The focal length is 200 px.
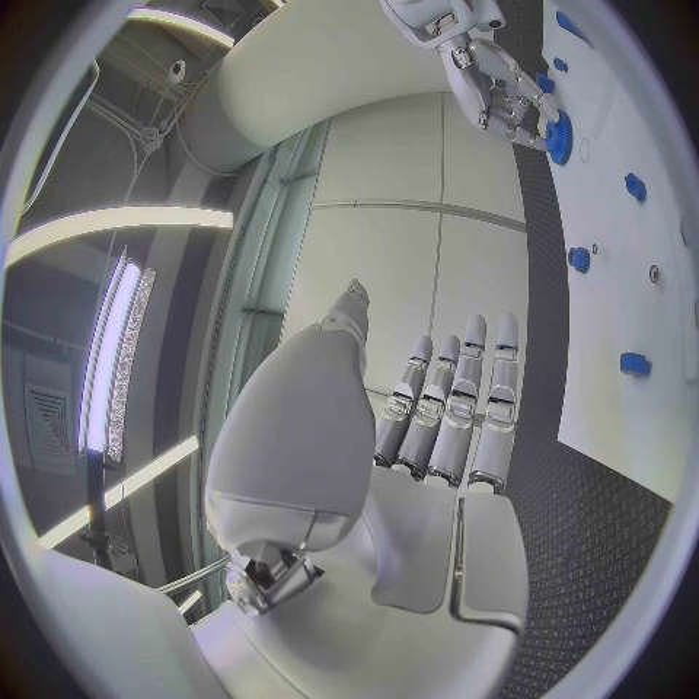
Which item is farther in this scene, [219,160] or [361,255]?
[219,160]

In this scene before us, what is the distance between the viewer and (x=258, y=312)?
183.8cm

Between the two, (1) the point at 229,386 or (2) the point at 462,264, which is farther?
(1) the point at 229,386

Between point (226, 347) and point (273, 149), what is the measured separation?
5.741 ft

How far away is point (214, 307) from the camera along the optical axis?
4.826ft

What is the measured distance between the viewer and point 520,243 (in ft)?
2.405

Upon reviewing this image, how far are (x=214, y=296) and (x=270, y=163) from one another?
126.7cm

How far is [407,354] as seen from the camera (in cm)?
93.2

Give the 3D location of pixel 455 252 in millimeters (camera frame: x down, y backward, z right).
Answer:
(-403, -868, 508)

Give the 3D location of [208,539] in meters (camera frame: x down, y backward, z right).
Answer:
(1.623, -1.436, -1.569)

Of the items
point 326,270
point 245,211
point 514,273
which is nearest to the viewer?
point 514,273

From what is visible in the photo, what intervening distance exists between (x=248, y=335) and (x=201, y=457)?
1.139m

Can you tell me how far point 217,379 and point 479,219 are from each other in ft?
7.440

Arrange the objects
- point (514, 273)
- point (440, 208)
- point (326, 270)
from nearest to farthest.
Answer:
point (514, 273)
point (440, 208)
point (326, 270)

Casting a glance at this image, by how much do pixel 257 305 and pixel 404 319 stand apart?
1.552 metres

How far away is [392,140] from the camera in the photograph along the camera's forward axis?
102.2 cm

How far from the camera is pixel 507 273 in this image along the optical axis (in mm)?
762

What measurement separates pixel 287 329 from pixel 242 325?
3.177 ft

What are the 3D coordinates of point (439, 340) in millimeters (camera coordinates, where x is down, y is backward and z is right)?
(-48, -868, 396)

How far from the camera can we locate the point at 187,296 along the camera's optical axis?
4.785ft

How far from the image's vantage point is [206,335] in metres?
1.443

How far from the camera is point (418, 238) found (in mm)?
943
